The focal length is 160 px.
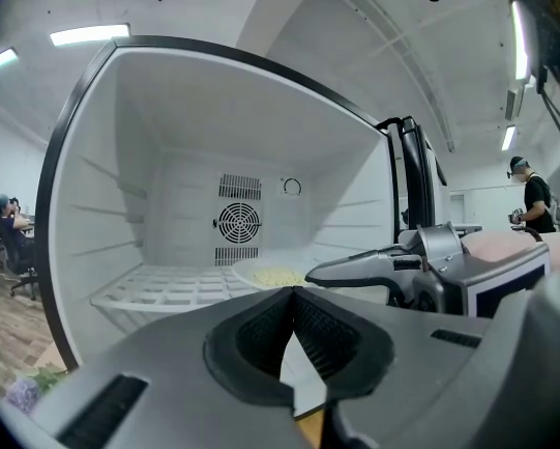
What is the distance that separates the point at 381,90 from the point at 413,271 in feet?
11.289

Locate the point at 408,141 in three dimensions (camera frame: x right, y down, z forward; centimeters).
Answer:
(19.0, -12.1, 17.1)

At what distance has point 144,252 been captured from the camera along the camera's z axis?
21.7 centimetres

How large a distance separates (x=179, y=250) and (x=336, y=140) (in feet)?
1.083

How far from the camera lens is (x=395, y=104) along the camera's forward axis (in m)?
2.081

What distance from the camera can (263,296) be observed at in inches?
3.71

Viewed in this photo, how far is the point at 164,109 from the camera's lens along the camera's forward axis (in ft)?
0.453

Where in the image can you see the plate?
(266, 278)

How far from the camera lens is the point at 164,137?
0.663 ft

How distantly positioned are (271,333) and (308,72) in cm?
280.3

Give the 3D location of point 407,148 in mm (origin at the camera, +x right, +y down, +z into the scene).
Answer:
(188, -110, 174)

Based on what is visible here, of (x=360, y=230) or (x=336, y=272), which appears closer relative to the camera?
(x=336, y=272)

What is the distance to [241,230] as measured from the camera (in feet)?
0.999

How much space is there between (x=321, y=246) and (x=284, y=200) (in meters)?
0.131

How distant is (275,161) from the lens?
31.4 cm

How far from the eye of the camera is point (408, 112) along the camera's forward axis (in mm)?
2161

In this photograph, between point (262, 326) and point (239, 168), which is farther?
point (239, 168)

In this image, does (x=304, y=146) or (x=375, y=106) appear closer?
(x=304, y=146)
